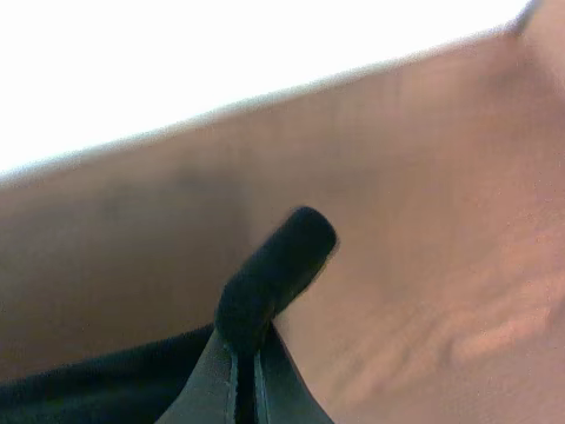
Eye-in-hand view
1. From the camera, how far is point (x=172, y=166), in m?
0.450
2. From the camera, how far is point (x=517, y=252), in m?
0.419
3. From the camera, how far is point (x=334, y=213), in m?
0.432
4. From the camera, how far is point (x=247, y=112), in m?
0.479
